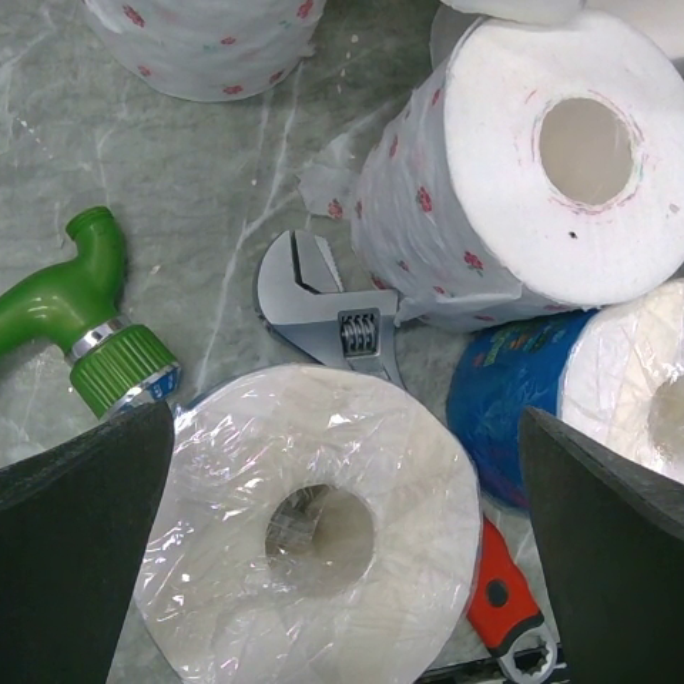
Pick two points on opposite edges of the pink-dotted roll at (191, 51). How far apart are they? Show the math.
Real size ≈ 8.8 cm
Opposite edges: (111, 51), (309, 51)
Size in the image = 309 - 111 = 198 px
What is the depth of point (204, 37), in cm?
24.0
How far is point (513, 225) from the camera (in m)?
0.204
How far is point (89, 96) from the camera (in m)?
0.276
